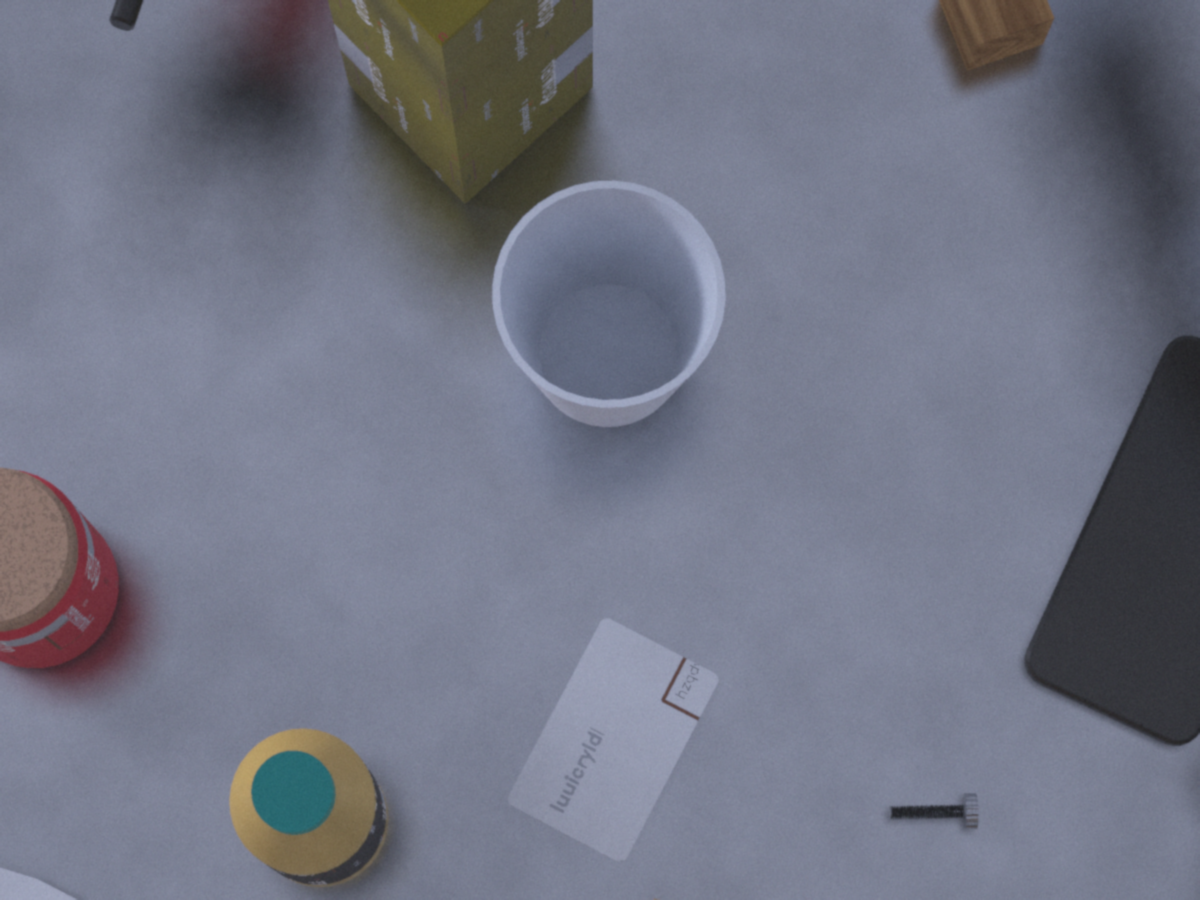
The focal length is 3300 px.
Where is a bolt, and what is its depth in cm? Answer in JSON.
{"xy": [941, 811], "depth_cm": 132.5}
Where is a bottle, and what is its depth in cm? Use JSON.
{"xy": [309, 807], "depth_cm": 120.5}
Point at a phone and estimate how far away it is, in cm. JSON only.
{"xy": [1137, 572], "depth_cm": 134.5}
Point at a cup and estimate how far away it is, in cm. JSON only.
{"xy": [608, 299], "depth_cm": 137.1}
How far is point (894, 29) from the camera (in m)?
1.40
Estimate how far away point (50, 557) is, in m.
1.24
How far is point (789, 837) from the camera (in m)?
1.33
